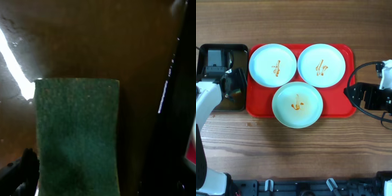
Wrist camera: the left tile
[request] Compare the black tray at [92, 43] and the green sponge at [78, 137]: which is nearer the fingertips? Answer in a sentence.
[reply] Of the green sponge at [78, 137] and the black tray at [92, 43], the fingertips are closer to the green sponge.
